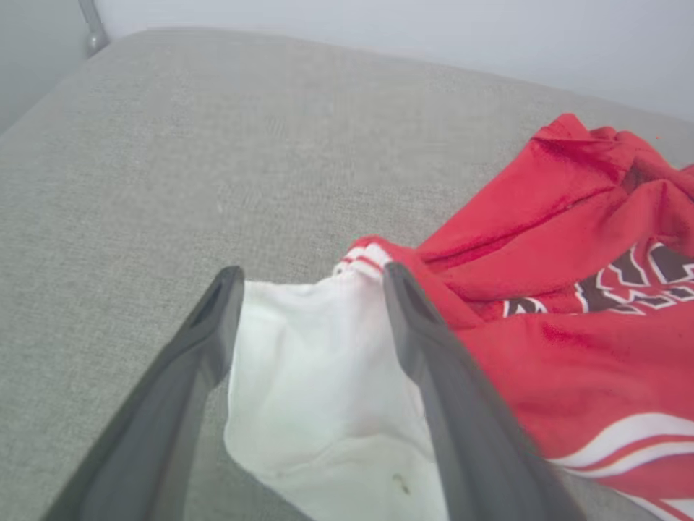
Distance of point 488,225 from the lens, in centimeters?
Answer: 21.6 centimeters
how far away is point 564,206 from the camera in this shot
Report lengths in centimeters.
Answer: 23.3 centimeters
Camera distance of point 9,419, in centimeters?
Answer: 15.1 centimeters
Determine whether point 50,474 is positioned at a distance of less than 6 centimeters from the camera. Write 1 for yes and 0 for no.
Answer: 0
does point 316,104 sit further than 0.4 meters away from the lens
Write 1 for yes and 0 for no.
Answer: 0
